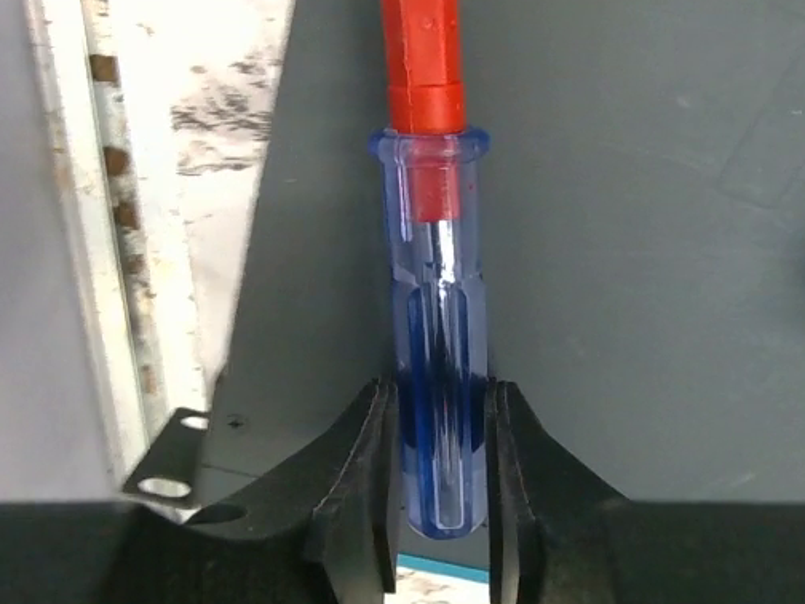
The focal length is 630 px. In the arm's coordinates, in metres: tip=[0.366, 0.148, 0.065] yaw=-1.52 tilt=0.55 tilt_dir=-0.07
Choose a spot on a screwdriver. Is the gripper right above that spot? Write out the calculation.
Screwdriver: pixel (428, 149)
Spot straight below the gripper: (446, 395)
Offset right in the picture ≈ -0.002 m
Offset up in the picture ≈ 0.058 m
Picture right, in the arm's axes = (cos(yaw), sin(yaw)) = (cos(-1.52), sin(-1.52)) = (0.051, -0.999)
Picture up, in the arm's axes = (-sin(yaw), cos(yaw)) = (0.999, 0.051)
Move = offset right × picture right + offset up × picture up = -0.002 × (0.051, -0.999) + 0.058 × (0.999, 0.051) = (0.058, 0.005) m
Goal = tip + move = (0.366, 0.148) + (0.058, 0.005) = (0.424, 0.153) m
Distance to move = √(0.058² + 0.005²) = 0.058 m
Lined up (within 0.02 m)? 0.058 ≥ 0.02, so no
